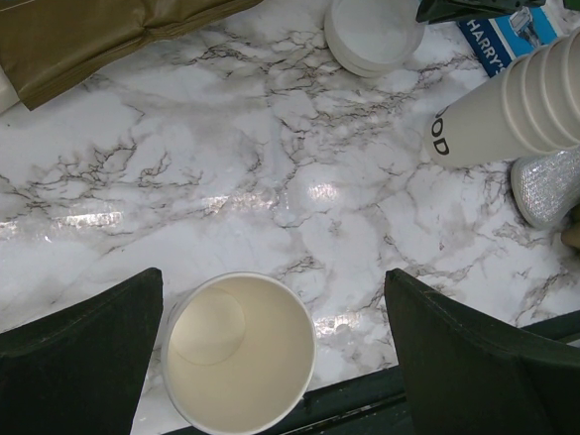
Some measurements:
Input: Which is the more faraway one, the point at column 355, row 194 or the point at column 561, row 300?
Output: The point at column 561, row 300.
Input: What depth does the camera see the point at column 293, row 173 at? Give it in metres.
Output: 0.358 meters.
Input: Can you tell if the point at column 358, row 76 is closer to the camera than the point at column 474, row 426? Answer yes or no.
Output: No.
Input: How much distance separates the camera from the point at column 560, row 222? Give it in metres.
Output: 0.494 meters.
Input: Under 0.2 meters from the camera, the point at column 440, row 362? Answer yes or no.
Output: Yes.
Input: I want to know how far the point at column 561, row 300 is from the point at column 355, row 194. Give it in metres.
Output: 0.321 meters.
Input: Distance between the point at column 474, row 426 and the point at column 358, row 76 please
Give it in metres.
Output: 0.374 meters.
